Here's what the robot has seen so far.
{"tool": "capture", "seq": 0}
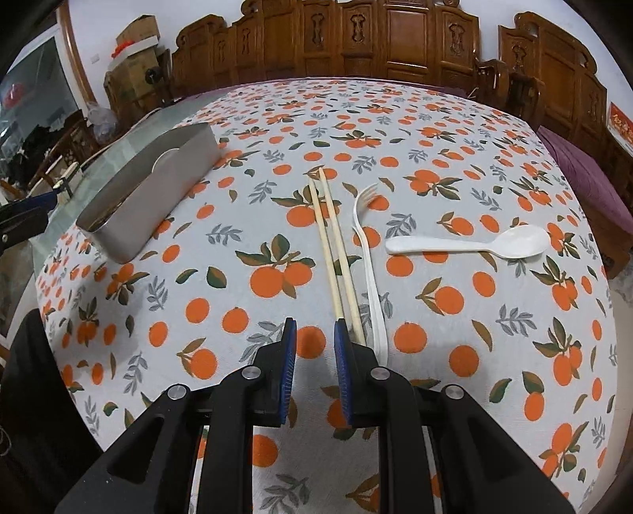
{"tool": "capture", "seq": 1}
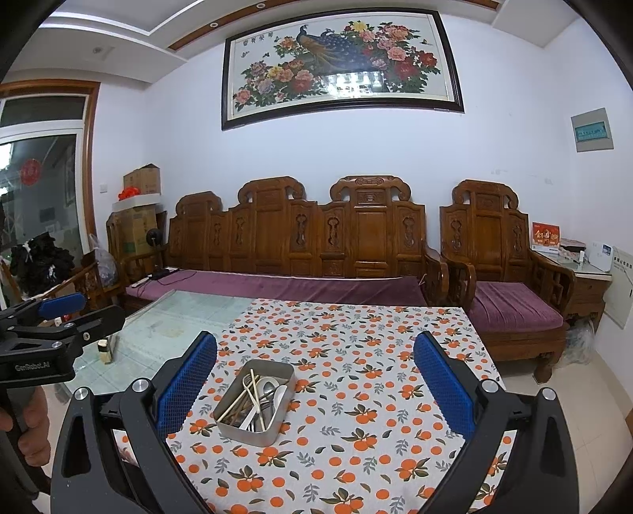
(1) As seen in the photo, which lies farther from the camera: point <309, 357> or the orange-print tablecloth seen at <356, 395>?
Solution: point <309, 357>
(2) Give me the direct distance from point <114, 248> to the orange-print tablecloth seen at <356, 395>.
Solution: about 226.1 cm
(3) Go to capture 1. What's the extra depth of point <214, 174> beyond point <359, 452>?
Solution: about 144.7 cm
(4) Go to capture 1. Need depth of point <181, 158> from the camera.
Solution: about 183.6 cm
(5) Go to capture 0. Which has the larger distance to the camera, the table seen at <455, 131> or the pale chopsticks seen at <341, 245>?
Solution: the table
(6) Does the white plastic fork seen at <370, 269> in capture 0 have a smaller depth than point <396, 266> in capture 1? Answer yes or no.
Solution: yes
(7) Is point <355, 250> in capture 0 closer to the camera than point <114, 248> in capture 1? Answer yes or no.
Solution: yes
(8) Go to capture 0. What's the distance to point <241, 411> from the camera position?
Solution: about 5.9 cm
